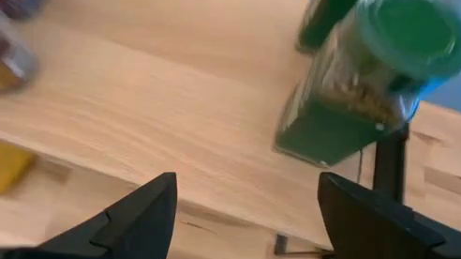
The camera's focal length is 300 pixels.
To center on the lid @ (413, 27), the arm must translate right.
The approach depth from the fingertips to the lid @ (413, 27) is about three centimetres.
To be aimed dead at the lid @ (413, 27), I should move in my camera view up.
